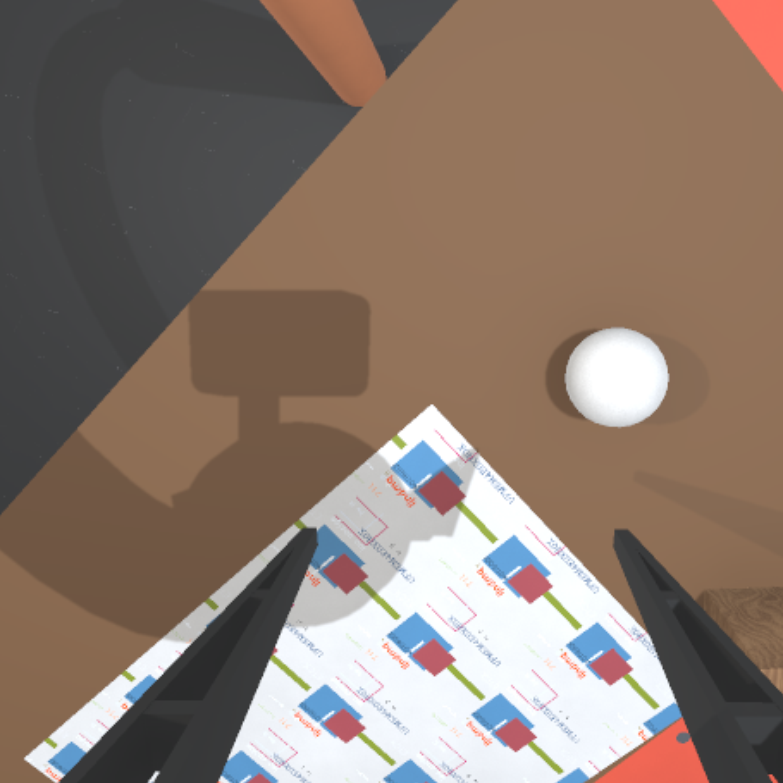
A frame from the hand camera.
Is the target, the ball, left or right of where the fingers are?
Right
Before approaching the sheet of paper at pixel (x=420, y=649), how far must I move horizontally and vertically to be lined up?
Left 2.3 centimetres; down 13.6 centimetres
the move, not forward, that aims the claw at pixel (x=706, y=537)?
Right 11.4 centimetres; down 7.3 centimetres
